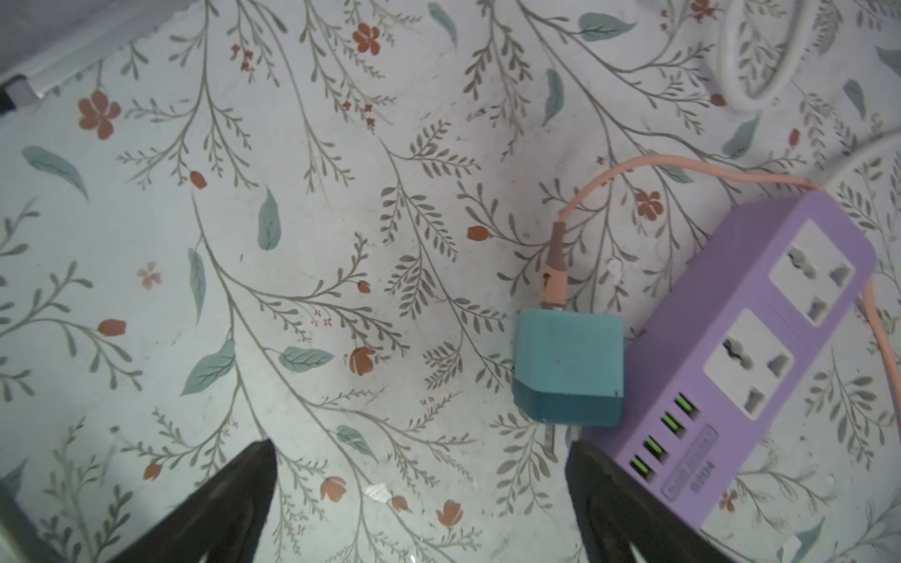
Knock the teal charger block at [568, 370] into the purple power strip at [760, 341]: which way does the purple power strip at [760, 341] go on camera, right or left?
Right.
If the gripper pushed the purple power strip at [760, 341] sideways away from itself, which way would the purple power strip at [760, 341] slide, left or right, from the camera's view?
Right.
